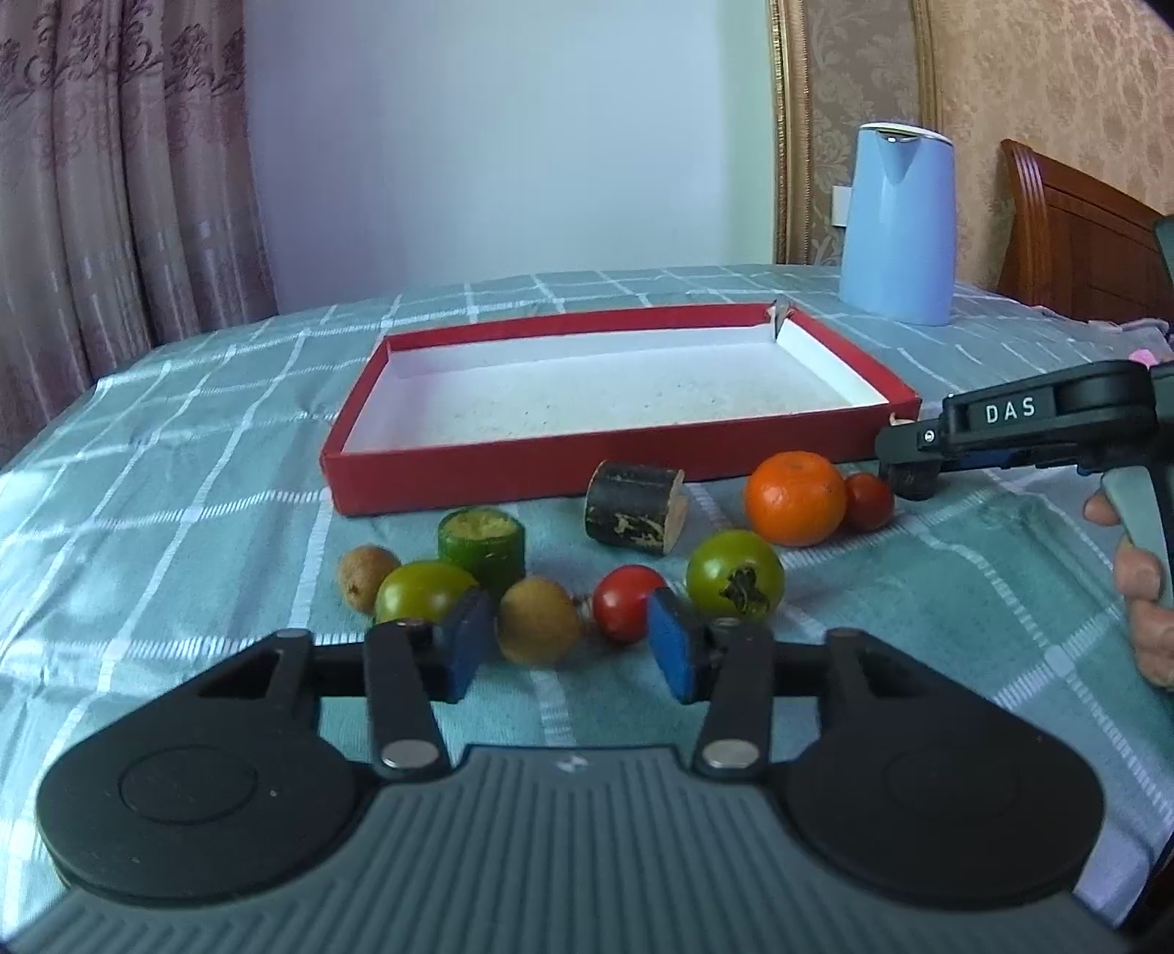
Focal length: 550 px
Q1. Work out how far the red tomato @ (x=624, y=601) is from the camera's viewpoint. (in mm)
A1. 168 mm

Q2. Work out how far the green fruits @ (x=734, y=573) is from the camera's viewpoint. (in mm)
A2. 166 mm

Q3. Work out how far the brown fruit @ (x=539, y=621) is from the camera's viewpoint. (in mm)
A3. 159 mm

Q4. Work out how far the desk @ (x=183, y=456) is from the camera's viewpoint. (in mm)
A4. 314 mm

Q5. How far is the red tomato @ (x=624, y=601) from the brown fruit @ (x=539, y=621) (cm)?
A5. 2.8 cm

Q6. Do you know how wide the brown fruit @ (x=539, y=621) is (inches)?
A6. 1.1 in

